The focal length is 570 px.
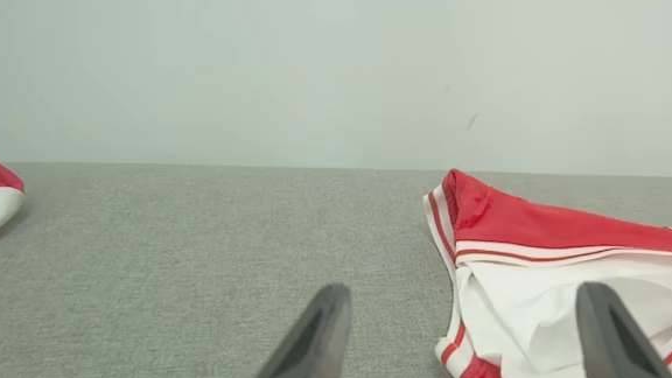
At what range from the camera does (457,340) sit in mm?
244

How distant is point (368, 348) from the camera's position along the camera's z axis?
9.93 inches

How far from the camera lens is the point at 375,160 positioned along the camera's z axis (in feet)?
2.119

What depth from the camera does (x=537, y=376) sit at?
0.205 metres

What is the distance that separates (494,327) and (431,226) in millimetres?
112

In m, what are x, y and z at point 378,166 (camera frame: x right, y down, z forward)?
(0.048, -0.025, 0.648)

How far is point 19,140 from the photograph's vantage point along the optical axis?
62.6 cm

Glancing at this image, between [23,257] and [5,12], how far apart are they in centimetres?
34.4

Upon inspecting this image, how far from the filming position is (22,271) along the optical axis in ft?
1.032

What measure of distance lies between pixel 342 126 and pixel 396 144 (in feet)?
0.200

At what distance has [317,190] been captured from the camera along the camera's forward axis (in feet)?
1.365

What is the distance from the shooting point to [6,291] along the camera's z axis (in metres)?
0.297

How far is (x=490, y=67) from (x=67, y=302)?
0.468 meters

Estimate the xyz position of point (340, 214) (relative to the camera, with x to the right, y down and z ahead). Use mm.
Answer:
(3, 16, 376)

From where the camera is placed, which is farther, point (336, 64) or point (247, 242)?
point (336, 64)

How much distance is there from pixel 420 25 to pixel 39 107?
1.226 feet

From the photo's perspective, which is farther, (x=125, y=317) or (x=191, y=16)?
(x=191, y=16)

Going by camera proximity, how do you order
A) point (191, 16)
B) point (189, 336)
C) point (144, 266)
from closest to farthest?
point (189, 336) < point (144, 266) < point (191, 16)

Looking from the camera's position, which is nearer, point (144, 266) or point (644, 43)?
point (144, 266)

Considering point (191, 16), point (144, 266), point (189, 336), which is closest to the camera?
point (189, 336)

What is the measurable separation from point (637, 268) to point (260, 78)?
1.415 ft

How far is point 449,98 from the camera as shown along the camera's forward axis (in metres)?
0.622

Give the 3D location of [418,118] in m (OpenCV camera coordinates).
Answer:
(0.089, -0.077, 0.630)
